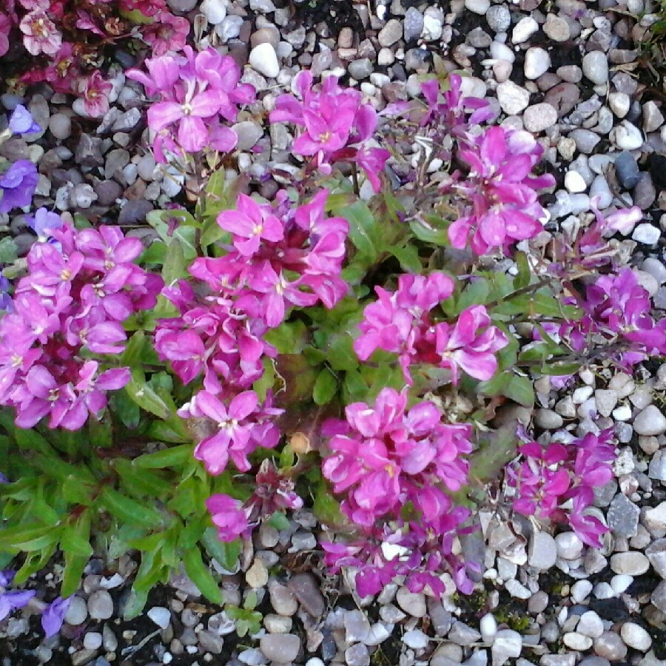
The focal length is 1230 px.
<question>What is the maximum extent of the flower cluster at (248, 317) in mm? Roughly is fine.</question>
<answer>120 millimeters</answer>
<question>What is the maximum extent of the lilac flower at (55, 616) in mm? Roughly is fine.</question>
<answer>23 millimeters</answer>
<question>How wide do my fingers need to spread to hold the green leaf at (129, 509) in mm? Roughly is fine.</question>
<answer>11 millimeters</answer>
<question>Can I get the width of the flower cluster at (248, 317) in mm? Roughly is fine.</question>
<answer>68 millimeters</answer>
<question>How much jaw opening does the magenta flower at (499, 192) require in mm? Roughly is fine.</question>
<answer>50 millimeters</answer>
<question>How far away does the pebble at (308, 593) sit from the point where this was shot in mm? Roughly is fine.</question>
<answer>677 millimeters</answer>
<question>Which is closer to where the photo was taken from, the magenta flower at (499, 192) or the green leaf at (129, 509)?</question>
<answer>The magenta flower</answer>
